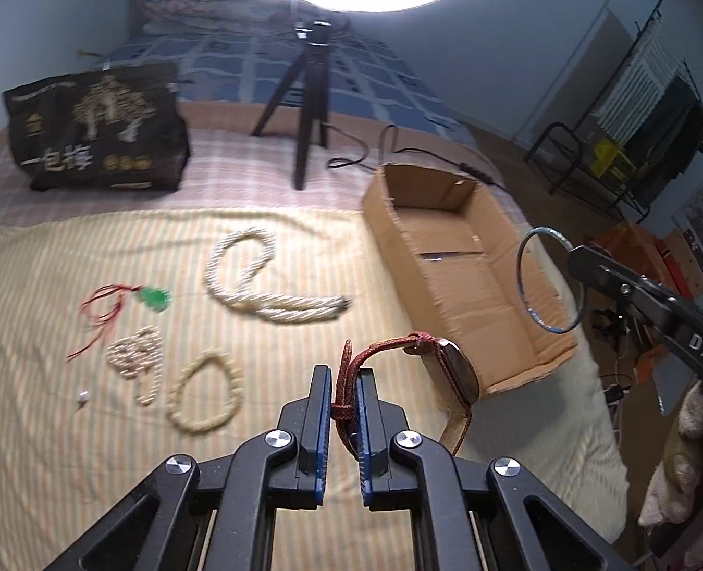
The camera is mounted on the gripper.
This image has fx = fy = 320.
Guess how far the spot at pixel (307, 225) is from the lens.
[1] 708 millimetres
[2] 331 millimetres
[2]

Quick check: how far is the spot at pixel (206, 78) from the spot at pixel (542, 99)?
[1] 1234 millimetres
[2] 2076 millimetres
[2]

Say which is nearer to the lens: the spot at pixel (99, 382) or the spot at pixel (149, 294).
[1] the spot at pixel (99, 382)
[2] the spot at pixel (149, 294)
[1]

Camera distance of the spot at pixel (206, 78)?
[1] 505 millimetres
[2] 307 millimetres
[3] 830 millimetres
[1]

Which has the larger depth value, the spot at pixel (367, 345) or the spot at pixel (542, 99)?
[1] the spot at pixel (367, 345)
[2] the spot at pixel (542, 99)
[2]

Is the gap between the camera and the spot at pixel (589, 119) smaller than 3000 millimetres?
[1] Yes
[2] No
[1]

